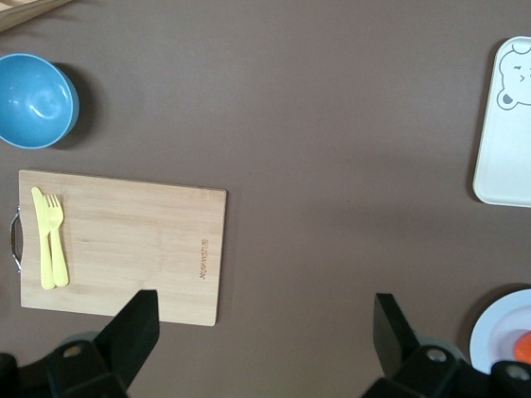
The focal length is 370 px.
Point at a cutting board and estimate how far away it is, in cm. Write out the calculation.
Position in the image: (133, 236)
Edges: (23, 238), (220, 258)
Apparent size = sqrt((220 - 23)**2 + (258 - 238)**2) = 198 px
Physical size ~ 32.5 cm
Distance from the camera = focal length * physical size / apparent size = 370 * 32.5 / 198 = 60.7 cm
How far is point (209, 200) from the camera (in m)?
0.59
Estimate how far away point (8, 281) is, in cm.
61.8
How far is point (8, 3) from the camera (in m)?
0.50
